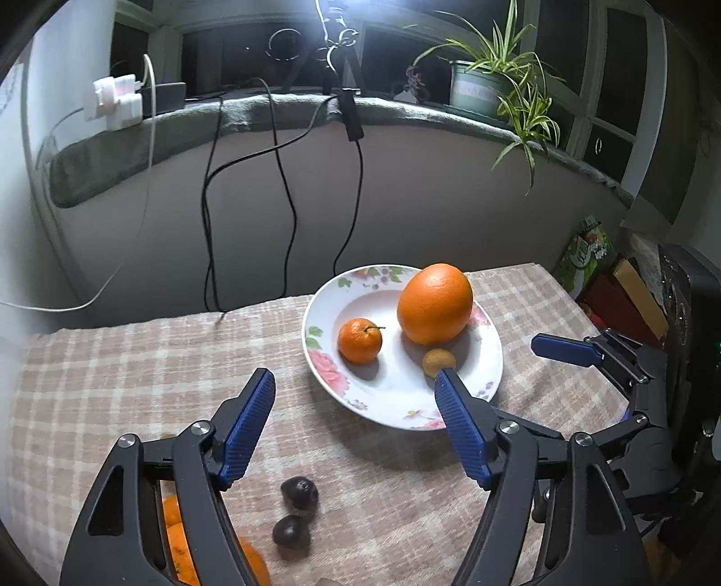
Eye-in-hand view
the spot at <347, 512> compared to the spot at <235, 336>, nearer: The spot at <347, 512>
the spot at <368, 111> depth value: 29.2 cm
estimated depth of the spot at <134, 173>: 23.6 cm
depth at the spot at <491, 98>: 35.0 cm
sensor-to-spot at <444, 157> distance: 36.9 cm
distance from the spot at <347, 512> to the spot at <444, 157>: 44.7 cm
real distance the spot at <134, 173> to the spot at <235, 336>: 25.1 cm
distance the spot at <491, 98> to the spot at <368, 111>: 26.1 cm
